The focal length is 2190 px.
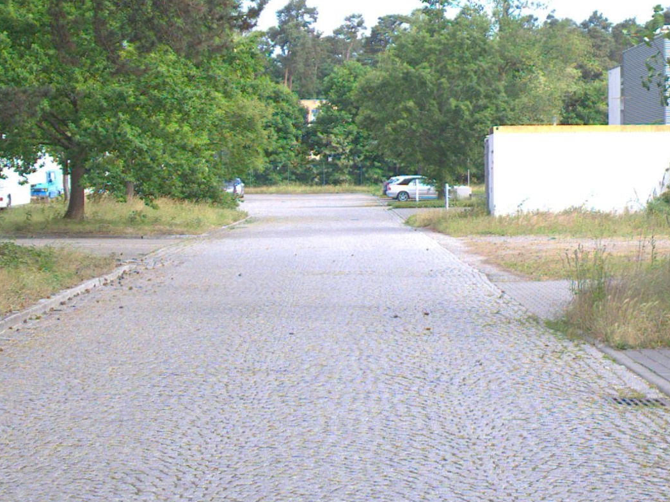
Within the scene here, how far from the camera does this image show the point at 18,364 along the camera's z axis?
1896cm

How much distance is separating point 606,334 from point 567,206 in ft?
123

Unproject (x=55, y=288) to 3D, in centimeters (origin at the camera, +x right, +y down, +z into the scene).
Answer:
(-357, 48, 2812)

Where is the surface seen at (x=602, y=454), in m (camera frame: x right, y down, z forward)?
(1.53, 1.16, 12.56)

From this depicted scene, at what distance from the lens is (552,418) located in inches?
568

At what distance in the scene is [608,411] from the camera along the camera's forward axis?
15001 mm

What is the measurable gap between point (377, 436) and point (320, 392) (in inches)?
113

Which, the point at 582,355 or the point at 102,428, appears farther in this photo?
the point at 582,355

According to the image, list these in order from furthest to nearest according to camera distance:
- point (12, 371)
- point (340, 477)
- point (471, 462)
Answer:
1. point (12, 371)
2. point (471, 462)
3. point (340, 477)

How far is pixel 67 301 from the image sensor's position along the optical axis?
2726 centimetres

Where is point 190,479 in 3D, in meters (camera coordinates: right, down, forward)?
(-0.74, 1.16, 11.28)

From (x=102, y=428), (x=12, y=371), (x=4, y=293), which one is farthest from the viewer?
(x=4, y=293)

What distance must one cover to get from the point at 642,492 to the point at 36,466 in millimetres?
3309

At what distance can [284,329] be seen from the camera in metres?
22.4

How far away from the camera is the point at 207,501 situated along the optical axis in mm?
10503

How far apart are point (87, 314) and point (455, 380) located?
9515 mm

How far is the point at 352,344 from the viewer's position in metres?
20.6

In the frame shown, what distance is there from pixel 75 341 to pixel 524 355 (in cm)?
450

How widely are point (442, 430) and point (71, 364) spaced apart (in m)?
5.95

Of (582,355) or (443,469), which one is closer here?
(443,469)

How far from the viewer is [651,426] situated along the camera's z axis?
1403cm

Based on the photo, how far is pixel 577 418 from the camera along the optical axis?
572 inches

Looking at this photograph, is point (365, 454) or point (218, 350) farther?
point (218, 350)
